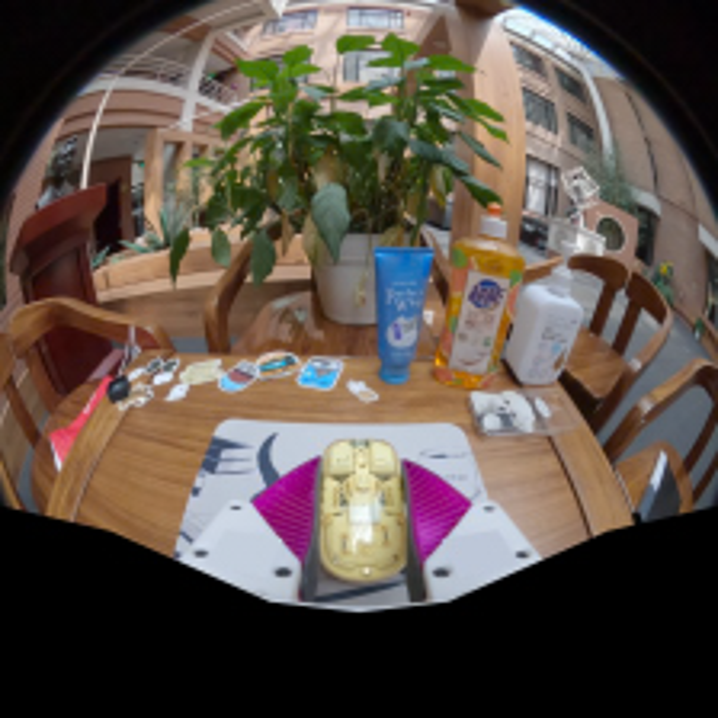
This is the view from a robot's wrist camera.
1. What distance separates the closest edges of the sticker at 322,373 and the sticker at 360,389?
~0.017 m.
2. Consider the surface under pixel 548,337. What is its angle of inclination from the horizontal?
~89 deg.
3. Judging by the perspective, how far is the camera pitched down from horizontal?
~35 deg.
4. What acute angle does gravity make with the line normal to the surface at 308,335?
~4 deg.
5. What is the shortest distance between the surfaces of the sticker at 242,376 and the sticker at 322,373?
~0.056 m.
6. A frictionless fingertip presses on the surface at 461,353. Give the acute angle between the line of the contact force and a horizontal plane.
~2 deg.
